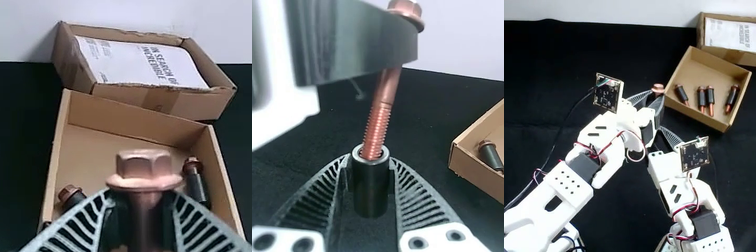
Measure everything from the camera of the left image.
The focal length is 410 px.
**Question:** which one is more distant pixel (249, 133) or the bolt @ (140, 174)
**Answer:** pixel (249, 133)

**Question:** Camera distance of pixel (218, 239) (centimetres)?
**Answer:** 10.2 cm

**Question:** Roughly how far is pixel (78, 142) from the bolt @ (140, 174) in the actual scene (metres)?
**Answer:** 0.273 m

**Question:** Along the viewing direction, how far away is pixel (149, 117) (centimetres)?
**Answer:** 40.5 cm

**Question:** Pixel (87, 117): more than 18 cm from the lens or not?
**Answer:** yes

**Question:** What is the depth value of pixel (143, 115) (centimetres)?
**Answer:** 40.4 cm

